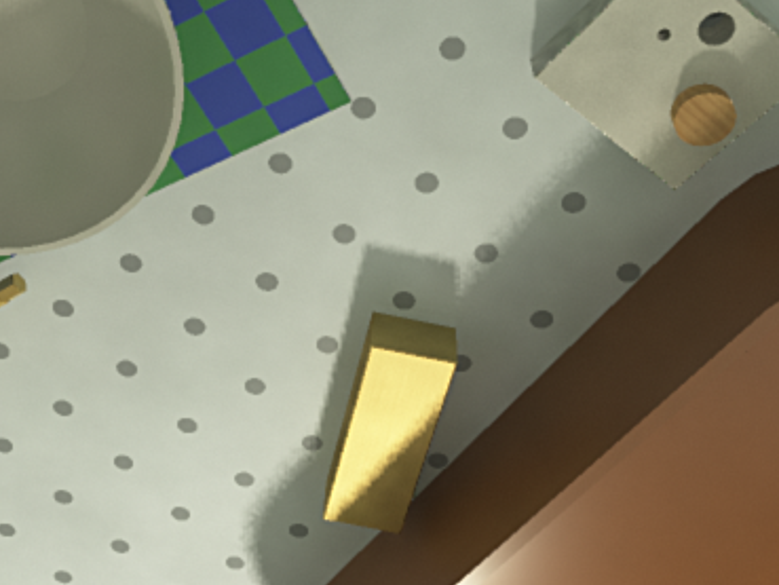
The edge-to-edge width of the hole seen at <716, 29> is 1.2 centimeters.
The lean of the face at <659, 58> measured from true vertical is 90°.
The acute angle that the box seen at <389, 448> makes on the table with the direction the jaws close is 82°.
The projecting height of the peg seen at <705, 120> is 0.8 centimeters.
